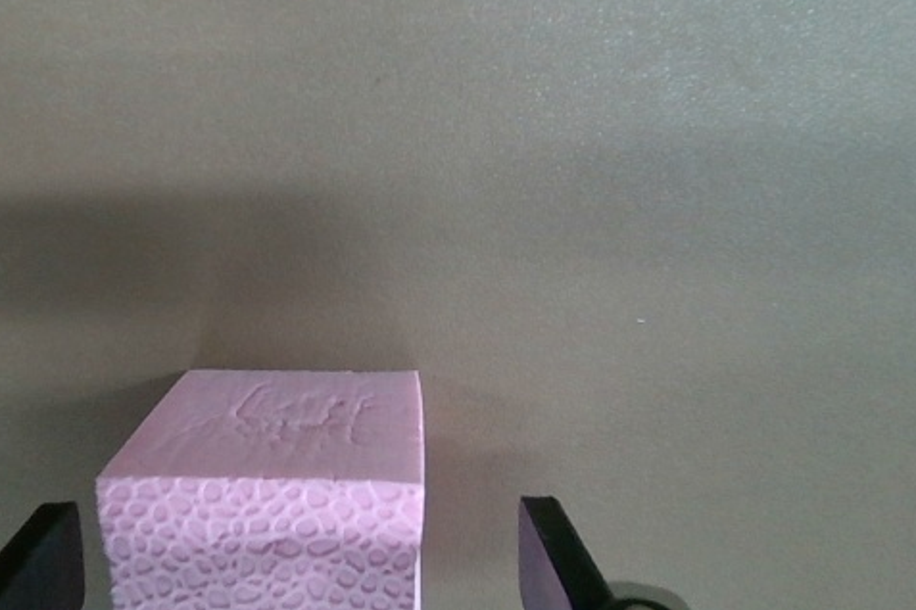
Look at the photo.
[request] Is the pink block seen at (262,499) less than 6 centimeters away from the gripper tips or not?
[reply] Yes
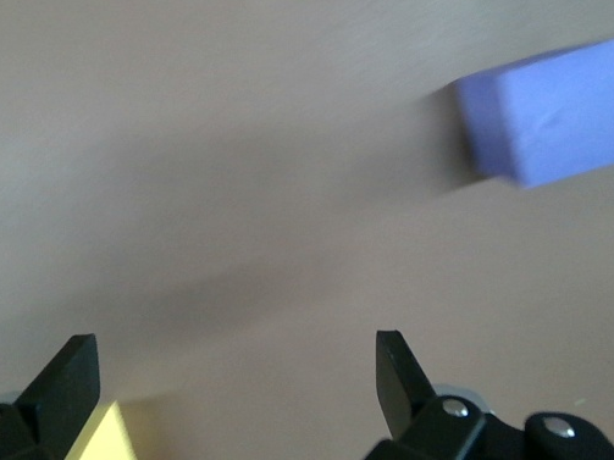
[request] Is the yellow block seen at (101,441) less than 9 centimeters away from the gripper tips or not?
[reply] No
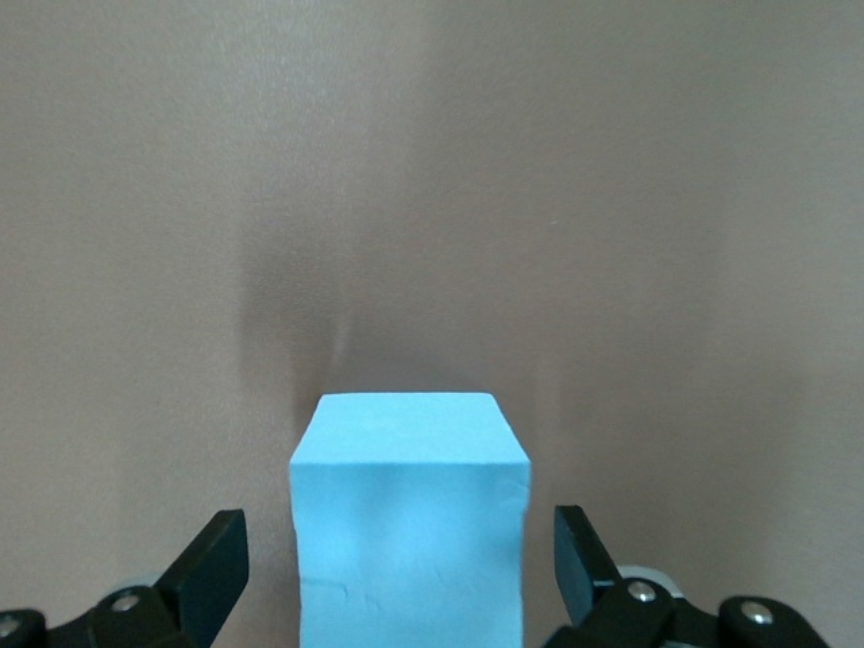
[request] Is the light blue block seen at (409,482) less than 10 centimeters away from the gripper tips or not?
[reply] Yes
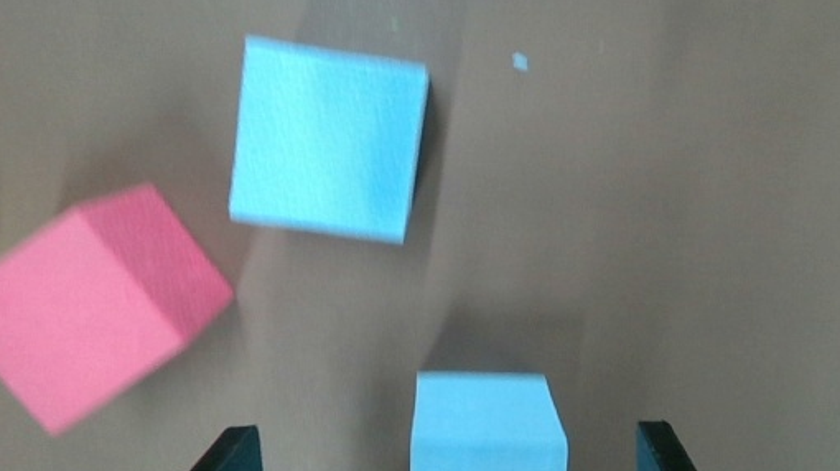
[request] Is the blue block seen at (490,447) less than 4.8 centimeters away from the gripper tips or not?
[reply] No
